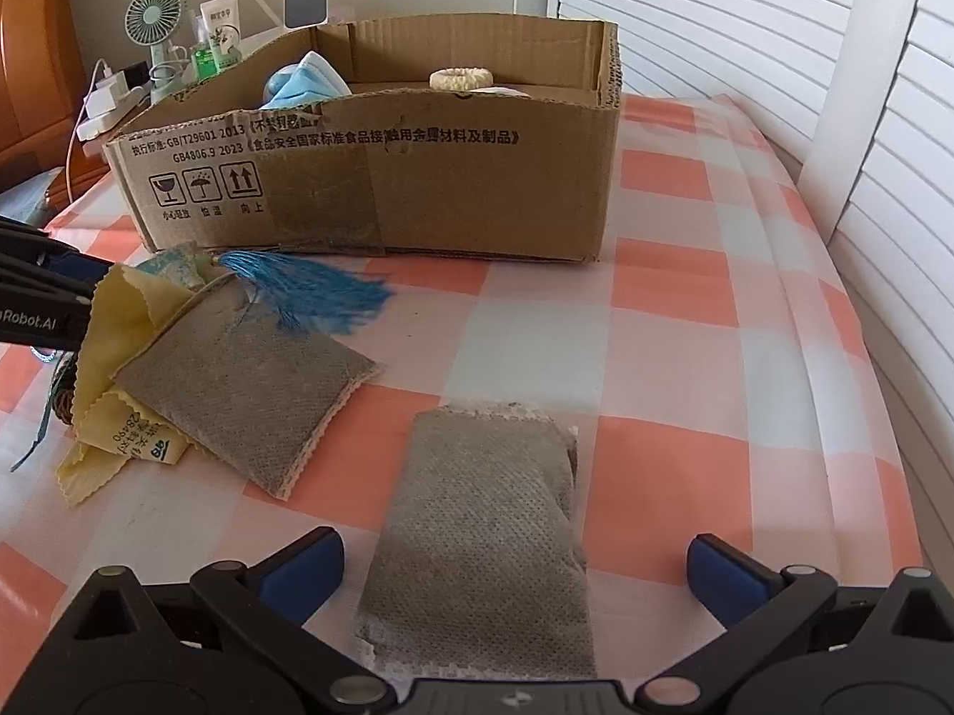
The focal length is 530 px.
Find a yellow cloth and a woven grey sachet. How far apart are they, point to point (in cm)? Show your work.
Yellow cloth: pixel (115, 430), depth ≈ 15.9 cm
Woven grey sachet: pixel (477, 578), depth ≈ 13.4 cm
Gap across the image ≈ 14.5 cm
Depth gap = 15.9 − 13.4 = 2.5 cm
Distance = √(gap across the image² + depth gap²) = √(14.5² + 2.5²) = 14.7 cm
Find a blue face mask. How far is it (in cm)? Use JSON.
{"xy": [314, 82], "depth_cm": 20.7}
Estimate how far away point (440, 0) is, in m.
0.763
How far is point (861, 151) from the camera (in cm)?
26.4
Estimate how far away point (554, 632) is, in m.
0.127
